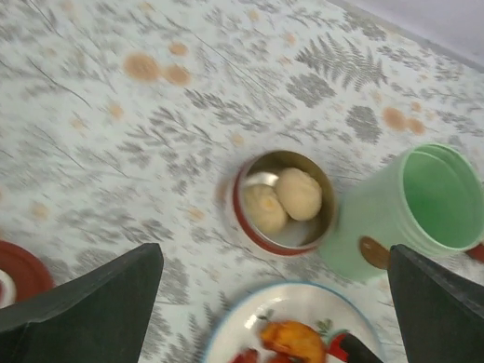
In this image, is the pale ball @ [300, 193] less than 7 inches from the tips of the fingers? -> no
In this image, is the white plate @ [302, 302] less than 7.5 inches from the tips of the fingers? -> no
